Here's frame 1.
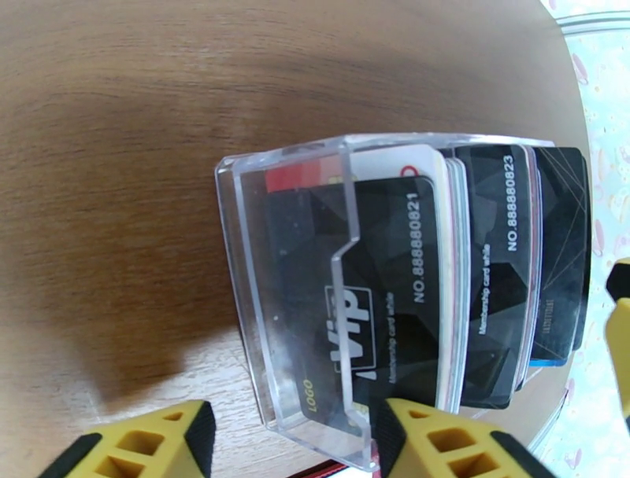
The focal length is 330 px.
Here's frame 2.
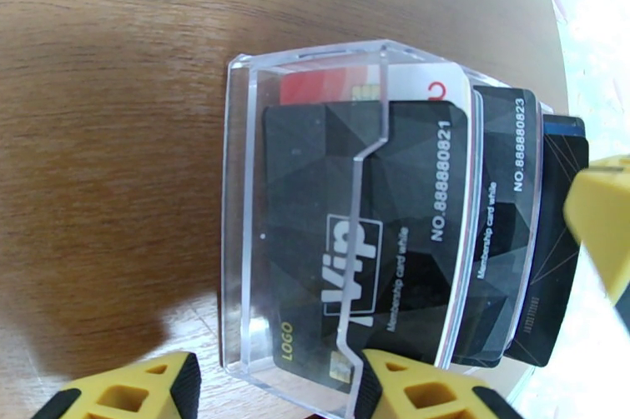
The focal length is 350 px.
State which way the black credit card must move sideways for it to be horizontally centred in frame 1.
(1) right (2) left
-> (2) left
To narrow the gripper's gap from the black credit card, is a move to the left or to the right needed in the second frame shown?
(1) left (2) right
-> (2) right
